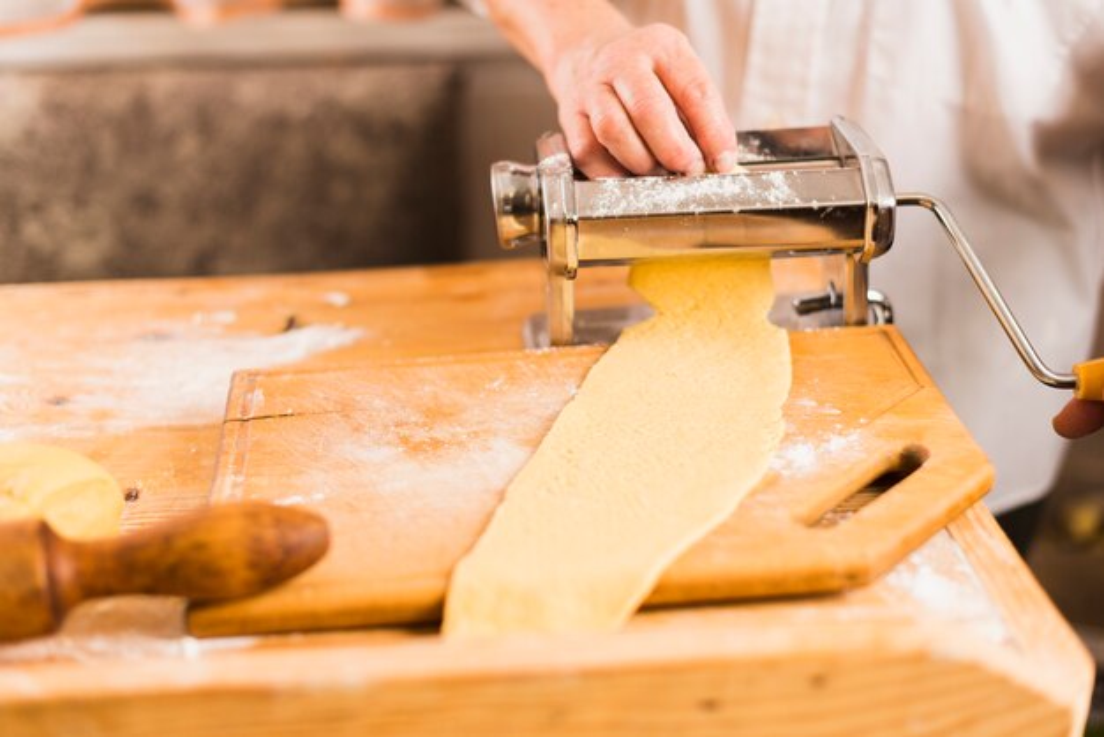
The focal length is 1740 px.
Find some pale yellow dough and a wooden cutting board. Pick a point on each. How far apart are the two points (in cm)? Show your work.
Pale yellow dough: at (637, 459), depth ≈ 86.5 cm
Wooden cutting board: at (492, 420), depth ≈ 92.0 cm
Difference in the image plane ≈ 7.6 cm
Depth difference = 92.0 − 86.5 = 5.5 cm
Total distance = √(difference in the image plane² + depth difference²) = √(7.6² + 5.5²) = 9.4 cm
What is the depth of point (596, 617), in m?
0.769
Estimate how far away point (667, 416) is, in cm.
90.8
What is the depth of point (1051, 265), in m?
1.212
